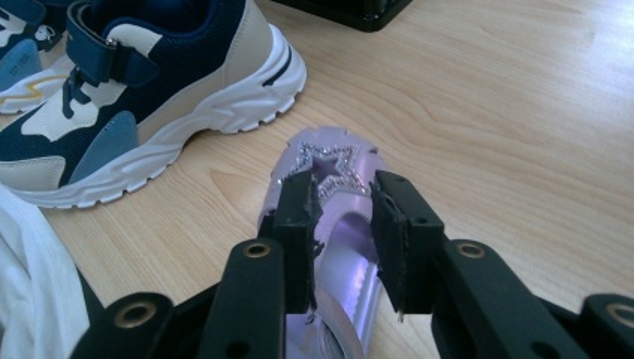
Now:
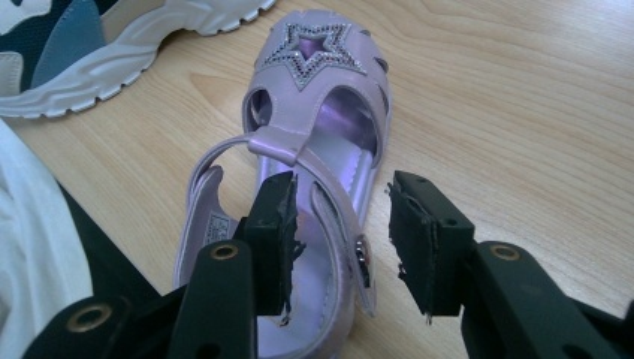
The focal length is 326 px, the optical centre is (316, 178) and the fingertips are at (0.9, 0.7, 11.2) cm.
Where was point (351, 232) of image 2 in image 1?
out of view
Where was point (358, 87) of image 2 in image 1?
[364, 211]
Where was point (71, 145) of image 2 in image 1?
[95, 236]
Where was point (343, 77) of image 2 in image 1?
[351, 202]
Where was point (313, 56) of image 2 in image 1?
[324, 180]
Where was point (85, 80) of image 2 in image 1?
[117, 176]
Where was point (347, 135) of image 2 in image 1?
[356, 246]
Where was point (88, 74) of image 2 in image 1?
[120, 171]
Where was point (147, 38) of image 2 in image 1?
[175, 138]
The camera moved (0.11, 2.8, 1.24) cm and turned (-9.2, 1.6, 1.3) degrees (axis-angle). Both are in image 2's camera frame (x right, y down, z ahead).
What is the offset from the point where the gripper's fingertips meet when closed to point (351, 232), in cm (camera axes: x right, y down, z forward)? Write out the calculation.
In image 1: out of view, so can't triangulate
Depth ~ 10.3 cm
Right of the camera = (x - centre x) * depth / focal length = (351 - 316) * 10.3 / 326 = 1.1 cm
Down from the camera = (y - centre y) * depth / focal length = (232 - 178) * 10.3 / 326 = 1.7 cm
From the fingertips = (right, down, depth) - fingertips = (1.1, 1.7, 10.3) - (0.9, 0.7, 11.2) = (0.2, 1.0, -0.9) cm
Is that point where the fingertips would close? yes
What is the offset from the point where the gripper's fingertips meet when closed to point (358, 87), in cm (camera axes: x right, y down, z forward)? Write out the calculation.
In image 1: (364, 211)
Lens distortion: small
Corrected for the turn = (364, 211) rotated by (9.2, -1.6, -1.3) degrees = (355, 158)
Parallax in y = 158 - 87 = 71 px
Pixels from centre = 158 - 178 = -20 px
Depth = (focal length * move down - pixels from centre * move ahead) / parallax = (326 * 2.8 - (-20) * 1.24) / 71 = (912.8 - (-24.8)) / 71 = 937.6 / 71 = 13.2 cm
Right of the camera = (x - centre x) * depth / focal length = (358 - 316) * 13.2 / 326 = 1.7 cm
Down from the camera = (y - centre y) * depth / focal length = (87 - 178) * 13.2 / 326 = -3.7 cm
From the fingertips = (right, down, depth) - fingertips = (1.7, -3.7, 13.2) - (0.9, 0.7, 11.2) = (0.8, -4.4, 2.0) cm
Is that point where the fingertips would close? no
